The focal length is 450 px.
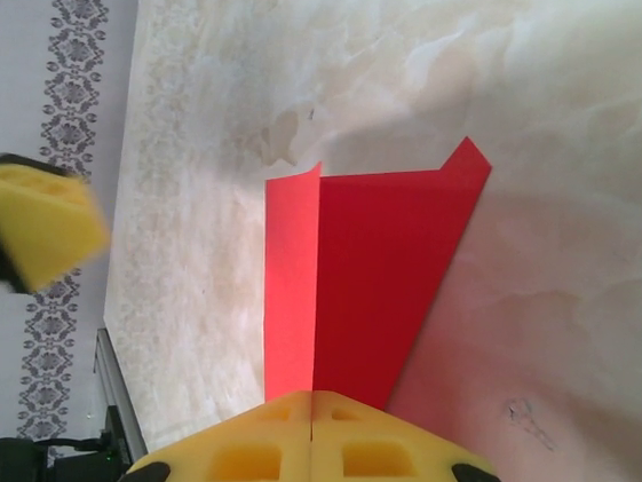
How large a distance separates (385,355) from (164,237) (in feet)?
0.993

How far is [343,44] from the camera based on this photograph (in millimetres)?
176

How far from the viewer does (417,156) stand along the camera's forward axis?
0.139 m

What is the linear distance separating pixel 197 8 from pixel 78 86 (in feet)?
1.183

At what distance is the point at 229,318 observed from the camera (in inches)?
9.99

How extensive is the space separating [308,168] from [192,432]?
0.201m

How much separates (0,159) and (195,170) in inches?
6.20

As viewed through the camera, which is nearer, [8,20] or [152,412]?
[152,412]

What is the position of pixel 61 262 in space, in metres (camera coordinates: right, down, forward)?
(-0.097, 0.008, 0.164)

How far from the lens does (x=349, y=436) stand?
71 millimetres

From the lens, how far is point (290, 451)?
0.067 meters

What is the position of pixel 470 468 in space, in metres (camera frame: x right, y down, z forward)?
(0.021, 0.031, 0.062)

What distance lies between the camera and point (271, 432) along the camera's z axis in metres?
0.072

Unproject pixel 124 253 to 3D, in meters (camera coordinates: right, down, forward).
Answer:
(-0.242, 0.015, 0.546)

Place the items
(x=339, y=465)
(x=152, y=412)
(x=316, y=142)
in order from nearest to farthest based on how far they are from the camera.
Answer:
(x=339, y=465) < (x=316, y=142) < (x=152, y=412)

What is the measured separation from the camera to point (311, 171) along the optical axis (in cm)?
18.9

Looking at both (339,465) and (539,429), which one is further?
(539,429)

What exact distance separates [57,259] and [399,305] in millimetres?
126

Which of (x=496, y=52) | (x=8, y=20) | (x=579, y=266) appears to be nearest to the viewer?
(x=579, y=266)

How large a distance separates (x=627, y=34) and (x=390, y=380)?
10.2 cm

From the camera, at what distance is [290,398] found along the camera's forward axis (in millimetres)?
85

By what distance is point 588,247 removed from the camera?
94mm

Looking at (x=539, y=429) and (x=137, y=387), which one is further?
(x=137, y=387)
